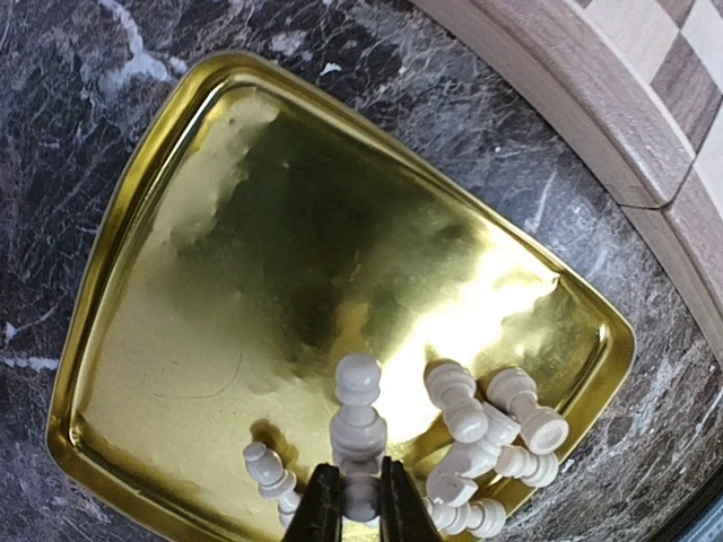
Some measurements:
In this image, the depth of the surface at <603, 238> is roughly 118 mm.
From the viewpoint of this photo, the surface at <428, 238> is 113 mm away.
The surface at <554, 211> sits 116 mm from the camera.
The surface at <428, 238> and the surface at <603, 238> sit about 67 mm from each other.
